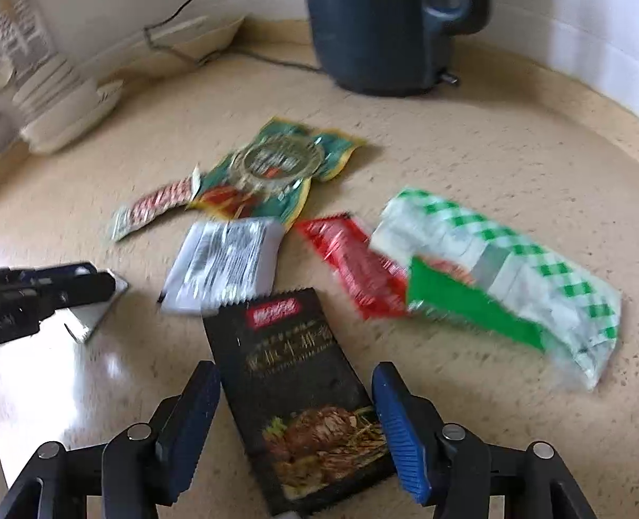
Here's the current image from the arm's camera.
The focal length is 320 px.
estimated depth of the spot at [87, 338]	155mm
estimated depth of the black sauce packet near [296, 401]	109mm
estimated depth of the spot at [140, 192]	240mm
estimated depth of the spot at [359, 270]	151mm
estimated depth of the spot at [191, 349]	145mm
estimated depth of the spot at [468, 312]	126mm
